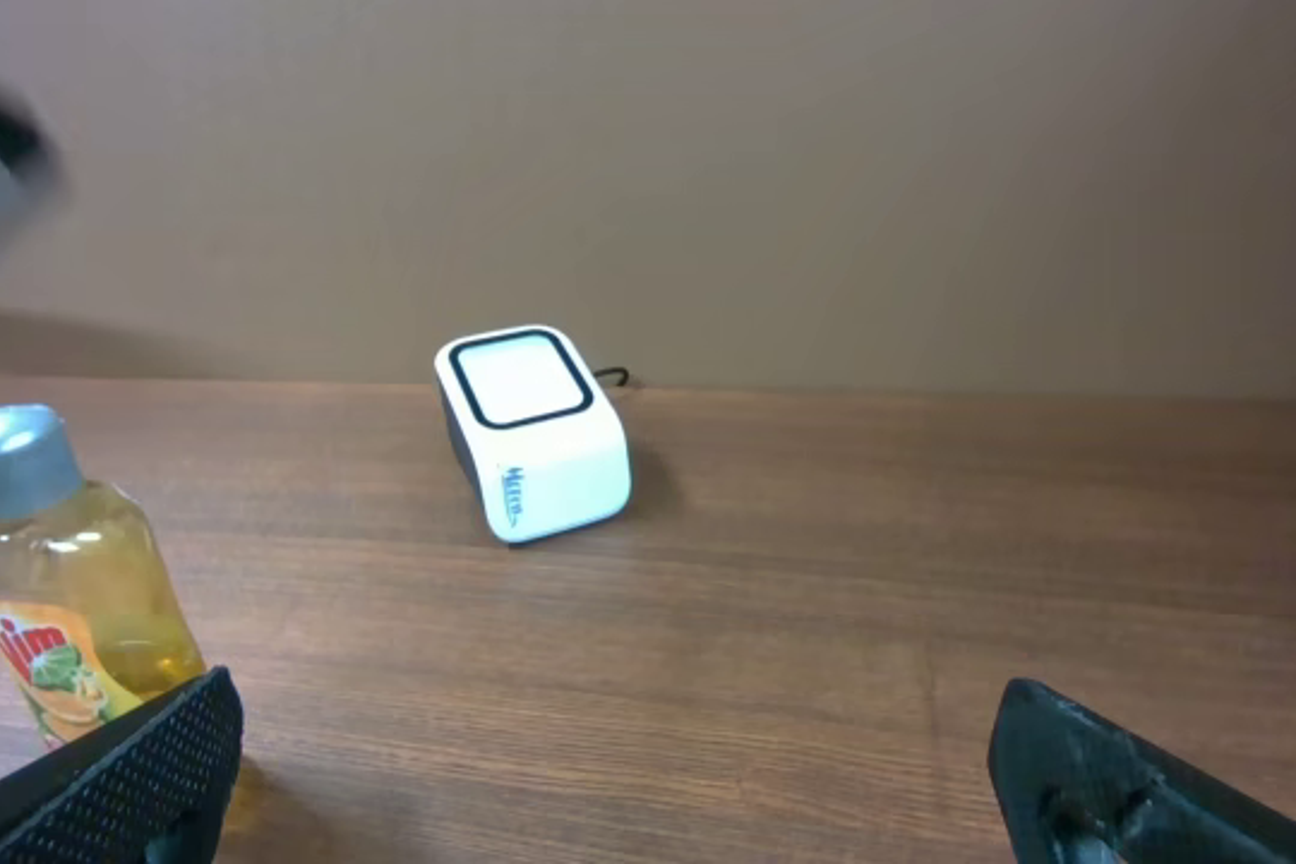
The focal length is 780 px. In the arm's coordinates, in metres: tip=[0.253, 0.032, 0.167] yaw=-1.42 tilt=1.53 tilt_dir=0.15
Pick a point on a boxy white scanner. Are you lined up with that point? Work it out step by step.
Boxy white scanner: at (536, 430)
Where the gripper would land if it went straight down: below the image
Error right in the image ≈ -0.052 m
Error up in the image ≈ 0.325 m
Image right, in the arm's axes = (cos(yaw), sin(yaw)) = (cos(-1.42), sin(-1.42)) = (0.150, -0.989)
Image up, in the arm's axes = (-sin(yaw), cos(yaw)) = (0.989, 0.150)
Move = error right × image right + error up × image up = -0.052 × (0.150, -0.989) + 0.325 × (0.989, 0.150) = (0.314, 0.100) m
New position = tip + move = (0.253, 0.032) + (0.314, 0.100) = (0.567, 0.132) m
Distance to move = √(0.314² + 0.100²) = 0.330 m
Lined up (within 0.02 m)? 0.330 ≥ 0.02, so no
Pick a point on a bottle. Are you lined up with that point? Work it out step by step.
Bottle: at (61, 567)
Where the gripper would land if it went straight down: below the image
Error right in the image ≈ -0.178 m
Error up in the image ≈ 0.127 m
Image right, in the arm's axes = (cos(yaw), sin(yaw)) = (cos(-1.42), sin(-1.42)) = (0.150, -0.989)
Image up, in the arm's axes = (-sin(yaw), cos(yaw)) = (0.989, 0.150)
Move = error right × image right + error up × image up = -0.178 × (0.150, -0.989) + 0.127 × (0.989, 0.150) = (0.099, 0.195) m
New position = tip + move = (0.253, 0.032) + (0.099, 0.195) = (0.352, 0.227) m
Distance to move = √(0.099² + 0.195²) = 0.219 m
Lined up (within 0.02 m)? 0.219 ≥ 0.02, so no
